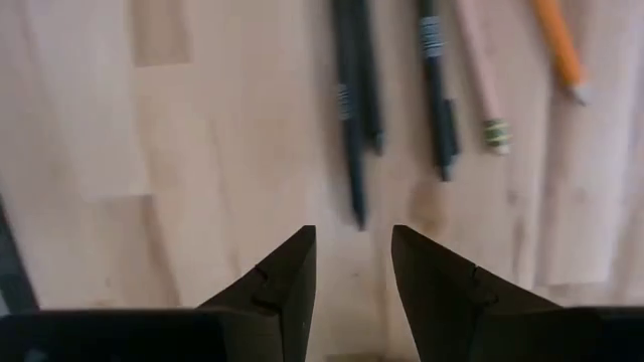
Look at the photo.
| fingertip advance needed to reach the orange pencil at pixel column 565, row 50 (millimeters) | 77 |
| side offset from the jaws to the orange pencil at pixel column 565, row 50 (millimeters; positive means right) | +106 |
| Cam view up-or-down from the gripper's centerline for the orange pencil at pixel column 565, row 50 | up |
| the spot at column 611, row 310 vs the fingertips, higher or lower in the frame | lower |
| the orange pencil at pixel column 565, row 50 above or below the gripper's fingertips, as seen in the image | above |
